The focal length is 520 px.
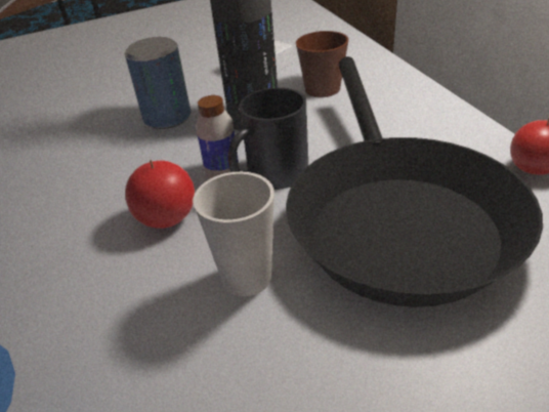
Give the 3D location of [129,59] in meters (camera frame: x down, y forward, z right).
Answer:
(-0.196, 0.699, -0.196)

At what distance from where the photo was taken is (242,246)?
1.448 feet

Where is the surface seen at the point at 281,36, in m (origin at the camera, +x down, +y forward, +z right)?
(-0.318, 0.993, 0.011)

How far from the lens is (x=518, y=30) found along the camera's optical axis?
1071mm

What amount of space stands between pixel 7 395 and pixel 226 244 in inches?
8.28

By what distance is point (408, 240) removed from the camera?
0.53 metres

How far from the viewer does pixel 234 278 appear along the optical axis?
1.554 feet

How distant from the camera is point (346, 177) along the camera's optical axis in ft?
1.97

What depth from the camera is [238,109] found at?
0.71 m

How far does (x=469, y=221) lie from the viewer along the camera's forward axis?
0.55 m

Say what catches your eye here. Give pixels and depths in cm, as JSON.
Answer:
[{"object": "cup", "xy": [241, 237], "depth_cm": 43.3}, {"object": "mug", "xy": [272, 138], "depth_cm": 57.8}, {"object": "pan", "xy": [411, 214], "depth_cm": 56.1}, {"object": "bottle", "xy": [214, 135], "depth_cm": 60.5}]

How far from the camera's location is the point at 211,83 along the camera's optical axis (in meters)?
0.86
